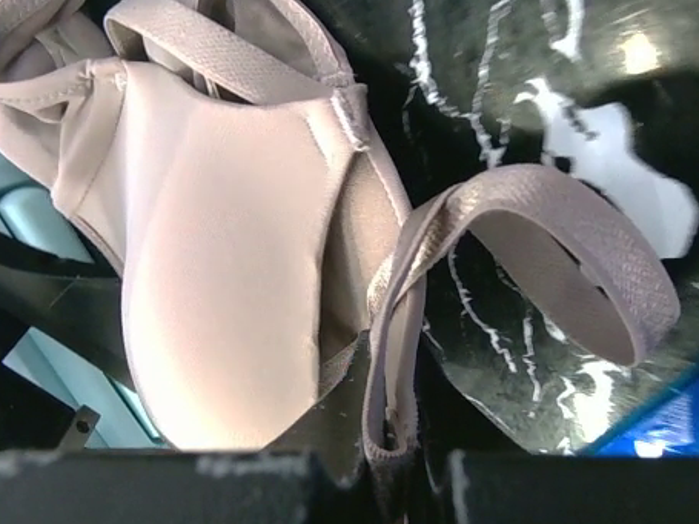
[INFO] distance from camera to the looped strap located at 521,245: 118 millimetres
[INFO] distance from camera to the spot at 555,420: 147 millimetres
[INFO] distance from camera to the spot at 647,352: 107 millimetres
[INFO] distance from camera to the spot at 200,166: 142 millimetres
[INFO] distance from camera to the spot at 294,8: 135 millimetres
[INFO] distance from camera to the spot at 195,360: 149 millimetres
